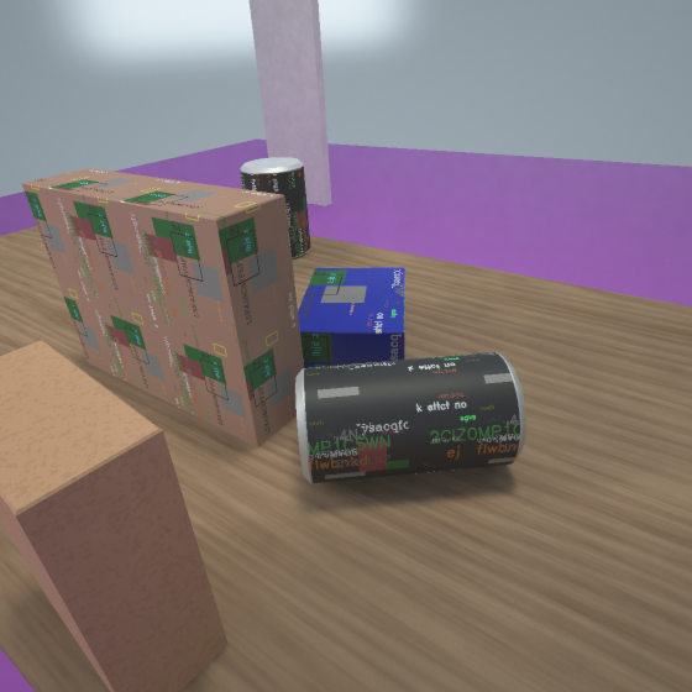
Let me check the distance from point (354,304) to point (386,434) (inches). 6.1
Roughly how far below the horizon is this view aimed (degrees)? 31
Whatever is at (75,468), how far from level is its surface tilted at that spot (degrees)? 1
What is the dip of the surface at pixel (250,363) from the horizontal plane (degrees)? 90
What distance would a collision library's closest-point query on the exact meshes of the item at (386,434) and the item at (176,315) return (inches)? 0.7
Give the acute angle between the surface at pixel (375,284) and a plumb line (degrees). 90
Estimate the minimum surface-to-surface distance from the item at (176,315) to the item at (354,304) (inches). 0.6
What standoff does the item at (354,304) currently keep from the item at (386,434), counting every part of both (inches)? 1.6
